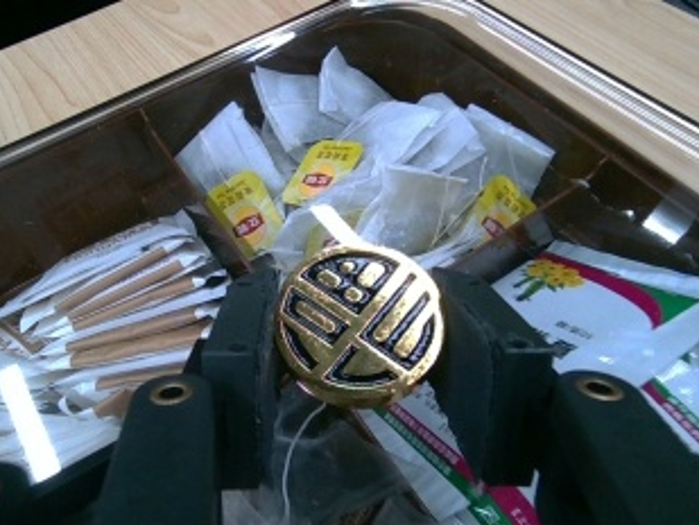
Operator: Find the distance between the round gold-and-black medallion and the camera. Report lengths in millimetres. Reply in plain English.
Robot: I'd estimate 89 millimetres.
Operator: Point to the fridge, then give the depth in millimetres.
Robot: No fridge in view, so I can't say.
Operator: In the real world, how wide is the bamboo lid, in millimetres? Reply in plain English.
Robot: This photo doesn't show any bamboo lid.
